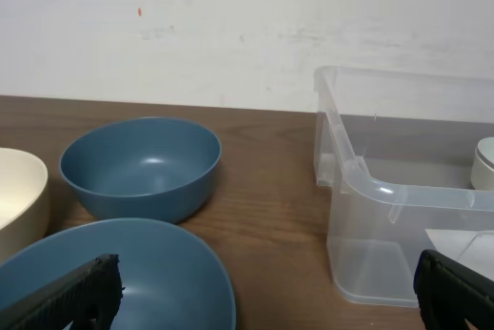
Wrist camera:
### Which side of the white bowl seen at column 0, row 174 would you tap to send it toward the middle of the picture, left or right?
left

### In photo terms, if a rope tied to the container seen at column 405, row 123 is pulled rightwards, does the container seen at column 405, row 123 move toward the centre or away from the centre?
away from the centre

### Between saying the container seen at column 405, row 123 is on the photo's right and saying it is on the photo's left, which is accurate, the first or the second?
the first

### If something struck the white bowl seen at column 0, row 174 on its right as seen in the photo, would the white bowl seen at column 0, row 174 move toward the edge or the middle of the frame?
the edge

